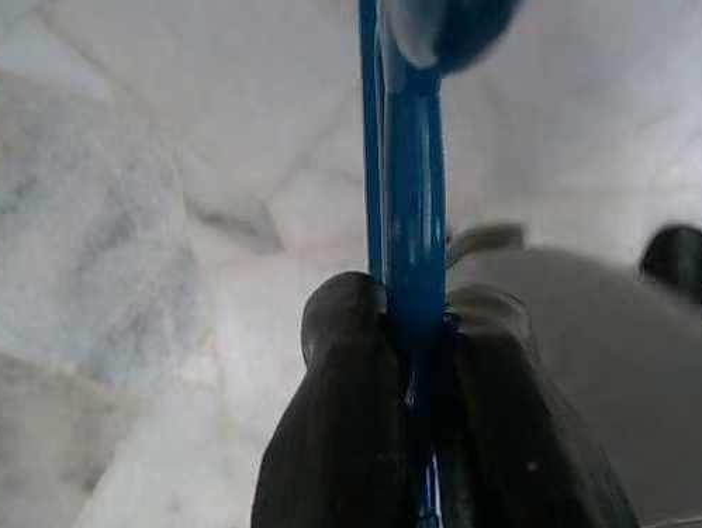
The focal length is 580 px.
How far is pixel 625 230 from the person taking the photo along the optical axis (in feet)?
1.966

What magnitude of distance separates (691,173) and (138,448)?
2.272 ft

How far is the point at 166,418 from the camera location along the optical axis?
2.232 feet

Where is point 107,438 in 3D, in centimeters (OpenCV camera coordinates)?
(-29.3, 21.0, 69.0)

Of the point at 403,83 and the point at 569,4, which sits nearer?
the point at 403,83

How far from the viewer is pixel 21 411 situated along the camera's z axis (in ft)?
2.270

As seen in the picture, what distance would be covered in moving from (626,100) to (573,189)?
0.100m

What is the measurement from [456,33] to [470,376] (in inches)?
1.74

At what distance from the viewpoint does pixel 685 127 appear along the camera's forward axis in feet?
1.873

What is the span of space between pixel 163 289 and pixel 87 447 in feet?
0.736

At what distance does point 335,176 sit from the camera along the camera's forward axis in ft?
2.019

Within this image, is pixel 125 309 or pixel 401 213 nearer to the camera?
pixel 401 213

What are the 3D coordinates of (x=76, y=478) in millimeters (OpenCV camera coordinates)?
(-337, 263, 703)

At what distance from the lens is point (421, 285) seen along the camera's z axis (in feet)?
0.270

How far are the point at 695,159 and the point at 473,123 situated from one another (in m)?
0.230

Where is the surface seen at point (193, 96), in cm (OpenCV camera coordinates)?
(-16.5, -17.5, 61.1)

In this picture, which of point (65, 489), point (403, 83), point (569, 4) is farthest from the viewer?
point (65, 489)

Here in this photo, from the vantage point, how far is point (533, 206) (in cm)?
60.0

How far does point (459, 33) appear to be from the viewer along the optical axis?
0.244ft

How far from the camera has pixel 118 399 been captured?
68.0 centimetres

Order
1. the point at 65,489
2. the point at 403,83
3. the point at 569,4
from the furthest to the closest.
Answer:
the point at 65,489
the point at 569,4
the point at 403,83

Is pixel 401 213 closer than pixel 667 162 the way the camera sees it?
Yes

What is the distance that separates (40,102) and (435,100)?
665 millimetres
